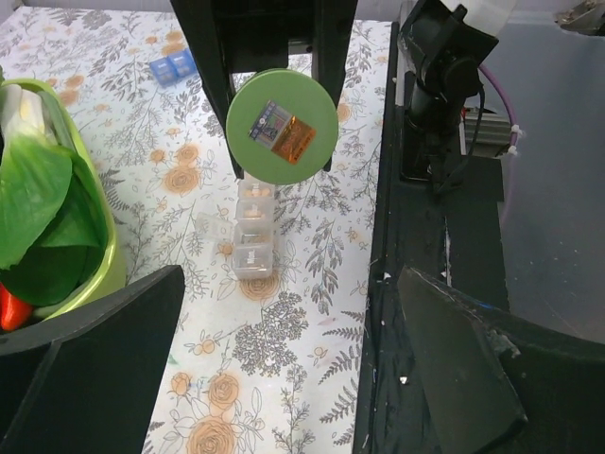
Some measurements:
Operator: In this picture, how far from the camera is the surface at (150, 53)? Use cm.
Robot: approximately 59.7cm
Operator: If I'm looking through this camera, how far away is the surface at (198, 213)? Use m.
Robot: approximately 0.423m
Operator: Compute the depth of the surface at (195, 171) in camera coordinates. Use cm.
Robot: approximately 45.6cm
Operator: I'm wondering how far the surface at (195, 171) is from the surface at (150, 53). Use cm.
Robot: approximately 28.0cm
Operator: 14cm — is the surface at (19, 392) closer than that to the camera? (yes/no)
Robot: yes
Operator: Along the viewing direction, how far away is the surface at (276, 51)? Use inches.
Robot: approximately 9.2in
